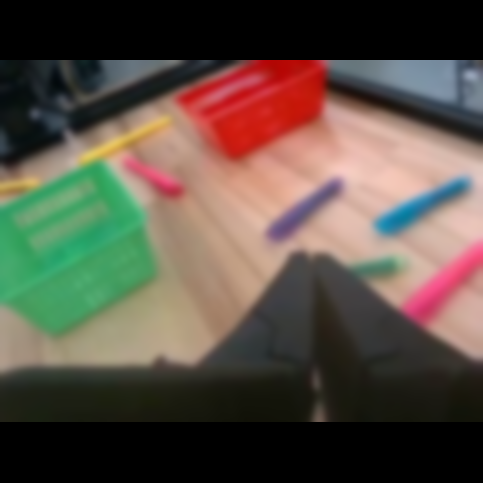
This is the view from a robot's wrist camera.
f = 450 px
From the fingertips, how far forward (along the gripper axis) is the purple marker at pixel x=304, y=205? around 0.248 m
